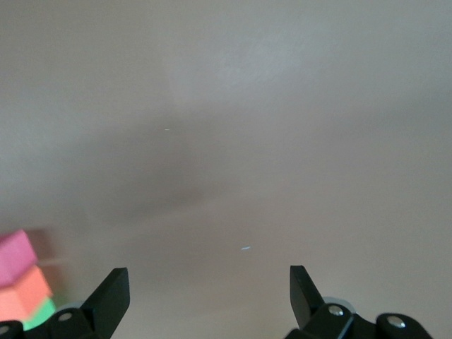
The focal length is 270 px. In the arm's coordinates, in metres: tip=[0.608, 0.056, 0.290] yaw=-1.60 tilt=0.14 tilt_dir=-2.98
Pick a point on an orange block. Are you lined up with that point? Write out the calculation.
Orange block: pixel (21, 298)
Going straight down, the gripper lands at: (214, 161)
Error right in the image ≈ -0.317 m
Error up in the image ≈ -0.208 m
Image right, in the arm's axes = (cos(yaw), sin(yaw)) = (cos(-1.60), sin(-1.60)) = (-0.029, -1.000)
Image up, in the arm's axes = (-sin(yaw), cos(yaw)) = (1.000, -0.029)
Move = error right × image right + error up × image up = -0.317 × (-0.029, -1.000) + (-0.208) × (1.000, -0.029) = (-0.199, 0.323) m
New position = tip + move = (0.608, 0.056) + (-0.199, 0.323) = (0.409, 0.379) m
Length of the move = √((-0.199)² + 0.323²) = 0.379 m
Lined up (within 0.02 m)? 0.379 ≥ 0.02, so no
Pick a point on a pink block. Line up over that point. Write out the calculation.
Pink block: pixel (18, 256)
Going straight down, the gripper lands at: (214, 161)
Error right in the image ≈ -0.326 m
Error up in the image ≈ -0.145 m
Image right, in the arm's axes = (cos(yaw), sin(yaw)) = (cos(-1.60), sin(-1.60)) = (-0.029, -1.000)
Image up, in the arm's axes = (-sin(yaw), cos(yaw)) = (1.000, -0.029)
Move = error right × image right + error up × image up = -0.326 × (-0.029, -1.000) + (-0.145) × (1.000, -0.029) = (-0.136, 0.330) m
New position = tip + move = (0.608, 0.056) + (-0.136, 0.330) = (0.472, 0.386) m
Length of the move = √((-0.136)² + 0.330²) = 0.357 m
Lined up before moving (within 0.02 m)? 0.357 ≥ 0.02, so no
